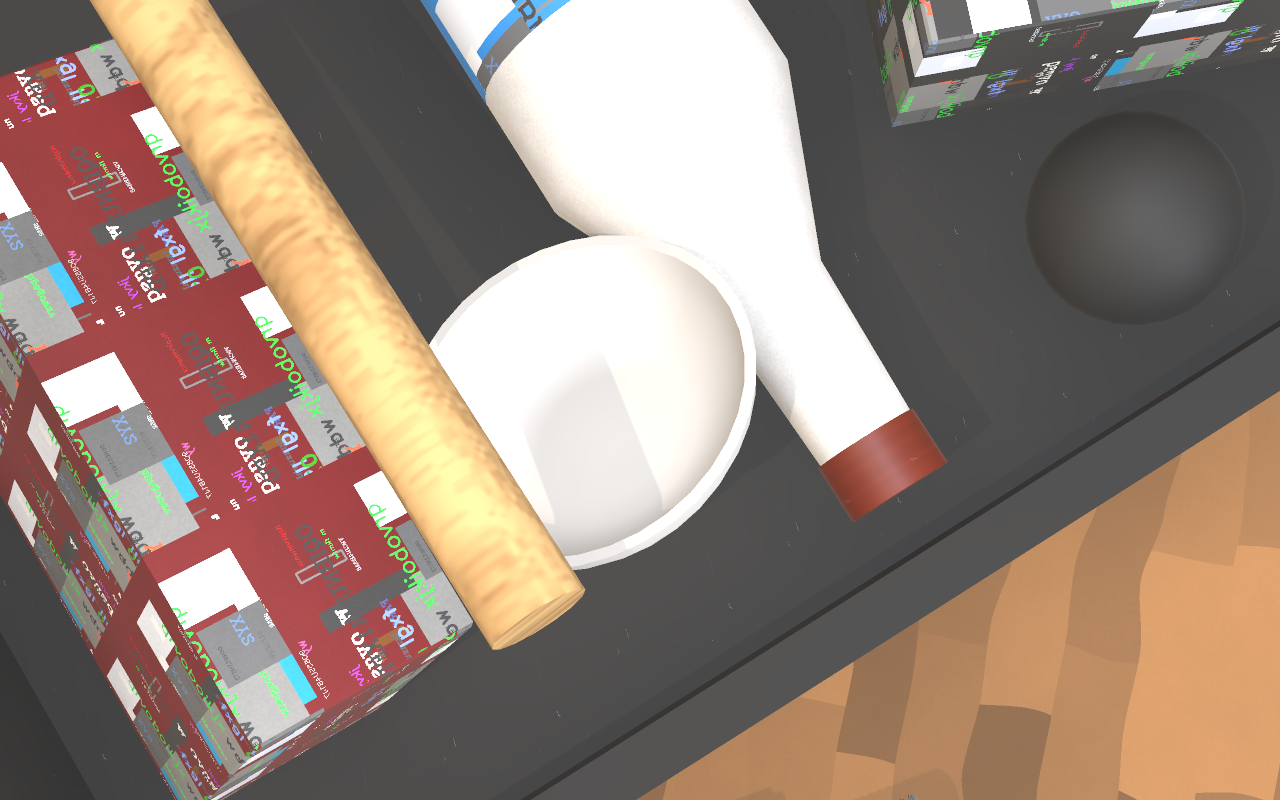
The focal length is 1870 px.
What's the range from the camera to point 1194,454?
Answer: 54.4 cm
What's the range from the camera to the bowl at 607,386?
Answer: 50.5 cm
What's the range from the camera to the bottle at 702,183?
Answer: 48.4 cm
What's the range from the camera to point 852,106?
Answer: 55.6 cm
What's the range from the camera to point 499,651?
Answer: 53.2 cm
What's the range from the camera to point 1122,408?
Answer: 54.3 cm
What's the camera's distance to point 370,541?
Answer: 45.0 cm
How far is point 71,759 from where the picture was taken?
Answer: 52.6 cm
